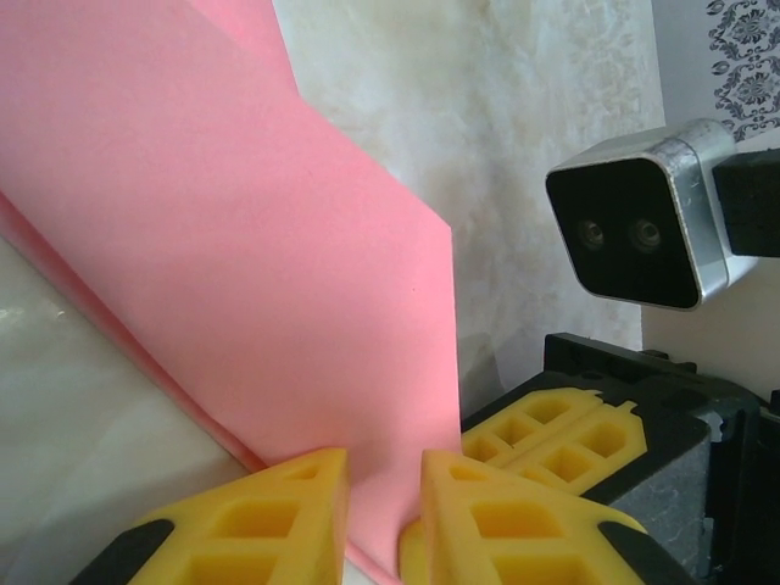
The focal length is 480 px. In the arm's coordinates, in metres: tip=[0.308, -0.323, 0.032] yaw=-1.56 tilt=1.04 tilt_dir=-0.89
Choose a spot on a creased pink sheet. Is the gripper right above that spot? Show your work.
Creased pink sheet: pixel (277, 273)
Where the gripper would land: (375, 469)
Error right in the picture ≈ -0.026 m
Error up in the picture ≈ 0.036 m
Picture right, in the arm's axes = (cos(yaw), sin(yaw)) = (cos(-1.56), sin(-1.56)) = (0.011, -1.000)
Picture up, in the arm's axes = (-sin(yaw), cos(yaw)) = (1.000, 0.011)
Move = error right * picture right + error up * picture up = -0.026 * (0.011, -1.000) + 0.036 * (1.000, 0.011) = (0.036, 0.026) m
Target = tip + move = (0.308, -0.323) + (0.036, 0.026) = (0.344, -0.297) m
Length of the move = sqrt(0.036^2 + 0.026^2) = 0.044 m
Lined up (within 0.02 m)? 0.044 >= 0.02, so no
